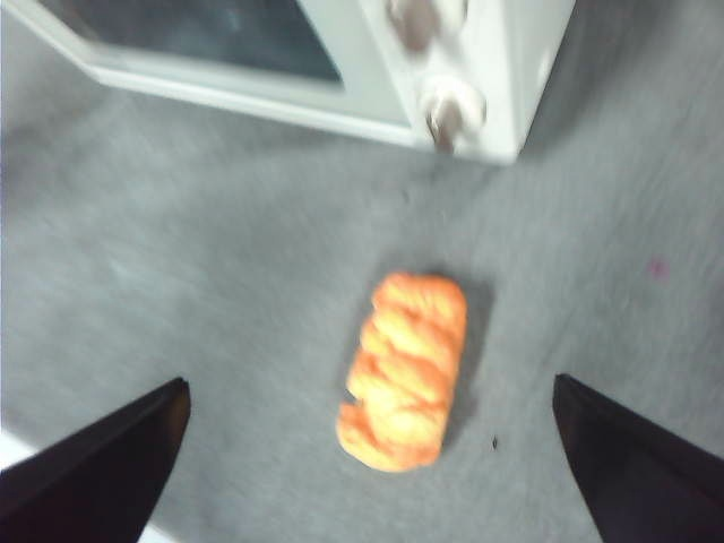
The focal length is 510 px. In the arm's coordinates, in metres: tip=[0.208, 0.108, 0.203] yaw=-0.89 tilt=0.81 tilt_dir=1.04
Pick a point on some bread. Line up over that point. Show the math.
Bread: at (404, 367)
Where the gripper would land: (483, 439)
Offset right in the picture: about -0.034 m
Offset up in the picture: about 0.035 m
Picture right, in the arm's axes = (cos(yaw), sin(yaw)) = (cos(-0.89), sin(-0.89)) = (0.629, -0.777)
Picture up, in the arm's axes = (-sin(yaw), cos(yaw)) = (0.777, 0.629)
Move = offset right * picture right + offset up * picture up = -0.034 * (0.629, -0.777) + 0.035 * (0.777, 0.629) = (0.006, 0.048) m
New position = tip + move = (0.208, 0.108) + (0.006, 0.048) = (0.214, 0.156) m
Distance to move = sqrt(0.006^2 + 0.048^2) = 0.048 m
Lined up before the move (within 0.02 m)? 0.048 >= 0.02, so no
